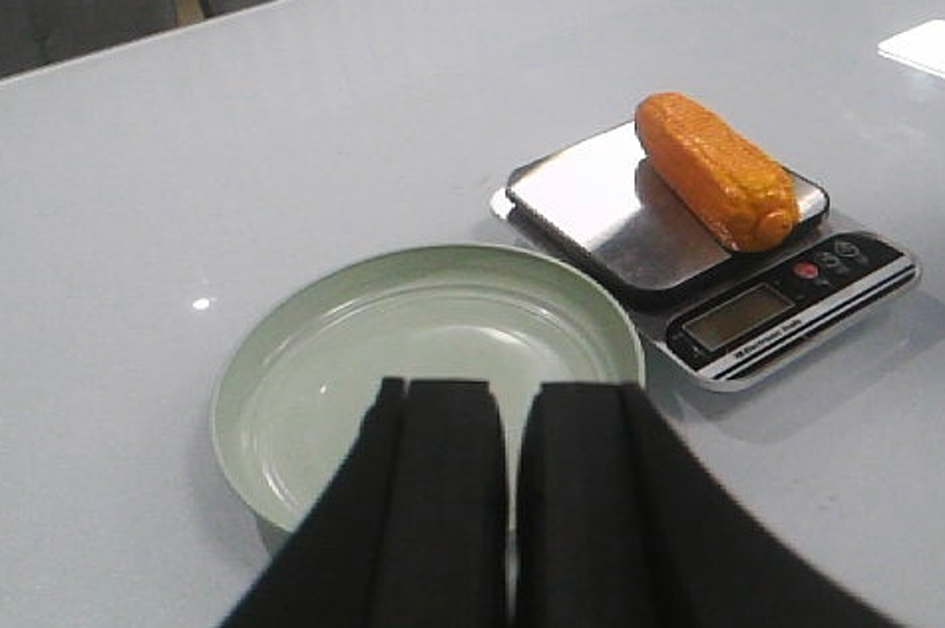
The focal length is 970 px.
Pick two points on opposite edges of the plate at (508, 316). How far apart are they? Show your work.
Actual span ≈ 19.6 cm
Opposite edges: (213, 423), (628, 319)
Span in the image = √((628 - 213)² + (423 - 319)²) = 428 px
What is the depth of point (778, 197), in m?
0.466
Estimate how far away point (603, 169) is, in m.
0.562
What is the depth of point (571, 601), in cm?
8.1
